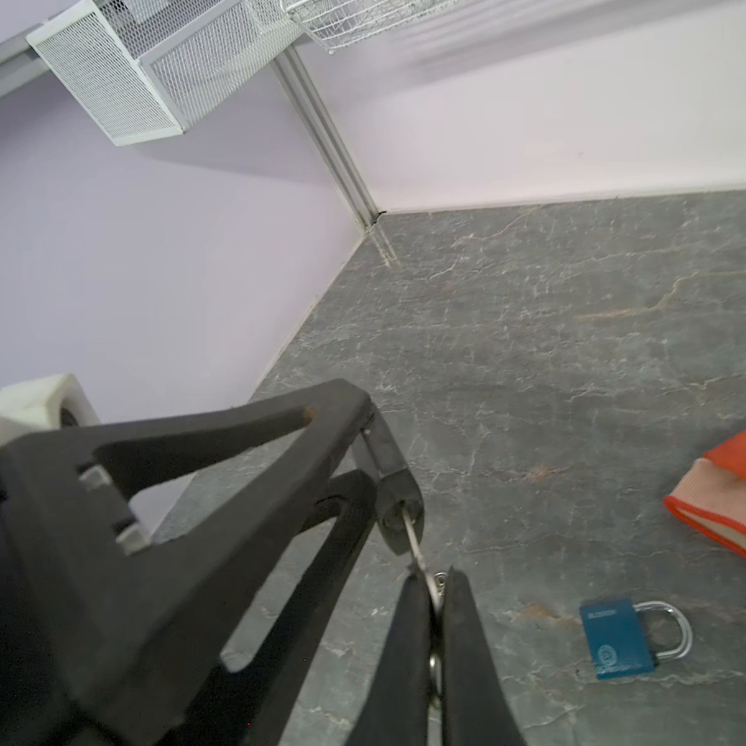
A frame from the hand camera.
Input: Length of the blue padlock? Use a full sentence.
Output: Tip to tip, the blue padlock measures about 62 mm.
